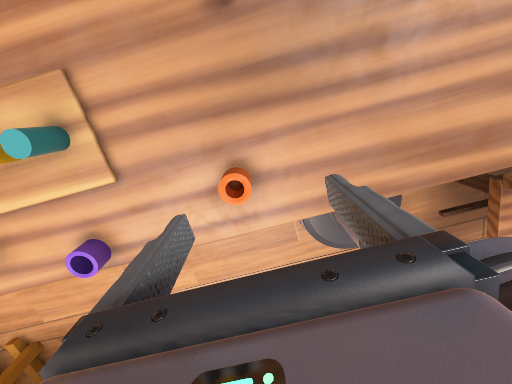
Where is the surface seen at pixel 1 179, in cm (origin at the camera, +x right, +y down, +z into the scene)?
(-30.4, -1.5, 28.1)

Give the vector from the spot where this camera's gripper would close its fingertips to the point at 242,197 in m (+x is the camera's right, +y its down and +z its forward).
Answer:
(-0.016, -0.007, 0.084)

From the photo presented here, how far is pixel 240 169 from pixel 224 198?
0.041 meters

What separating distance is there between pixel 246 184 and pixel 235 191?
0.118ft

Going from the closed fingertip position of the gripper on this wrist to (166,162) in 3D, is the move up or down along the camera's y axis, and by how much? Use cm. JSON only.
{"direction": "up", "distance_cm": 4.9}

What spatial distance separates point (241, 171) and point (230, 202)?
39mm

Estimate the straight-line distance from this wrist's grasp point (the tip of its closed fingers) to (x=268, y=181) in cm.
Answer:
11.5

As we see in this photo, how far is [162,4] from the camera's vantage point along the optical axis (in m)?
0.235

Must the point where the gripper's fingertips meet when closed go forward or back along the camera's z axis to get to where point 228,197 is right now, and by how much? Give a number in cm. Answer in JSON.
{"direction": "forward", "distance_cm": 8.4}

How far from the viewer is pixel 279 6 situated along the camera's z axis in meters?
0.237

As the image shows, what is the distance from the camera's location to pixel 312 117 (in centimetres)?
27.2

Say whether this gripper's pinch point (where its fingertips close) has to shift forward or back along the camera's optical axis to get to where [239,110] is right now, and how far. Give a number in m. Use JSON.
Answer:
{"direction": "forward", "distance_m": 0.083}

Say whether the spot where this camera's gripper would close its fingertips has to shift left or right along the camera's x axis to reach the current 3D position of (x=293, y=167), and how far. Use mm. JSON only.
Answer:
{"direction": "right", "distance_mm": 45}

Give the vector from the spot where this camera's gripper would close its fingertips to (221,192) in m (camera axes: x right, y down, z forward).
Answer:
(-0.040, -0.013, 0.080)

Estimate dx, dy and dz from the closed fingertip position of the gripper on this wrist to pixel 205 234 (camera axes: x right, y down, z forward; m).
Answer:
(-0.070, 0.044, 0.133)

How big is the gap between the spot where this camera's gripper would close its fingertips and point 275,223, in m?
0.136

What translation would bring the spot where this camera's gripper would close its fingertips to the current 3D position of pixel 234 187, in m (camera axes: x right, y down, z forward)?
(-0.028, -0.019, 0.111)

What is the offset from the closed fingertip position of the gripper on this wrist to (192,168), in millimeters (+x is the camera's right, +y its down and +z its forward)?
(-79, -42, 104)

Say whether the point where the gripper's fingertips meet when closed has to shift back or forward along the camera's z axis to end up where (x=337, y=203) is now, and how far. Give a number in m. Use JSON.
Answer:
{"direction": "back", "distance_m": 0.026}

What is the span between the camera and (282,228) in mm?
1268
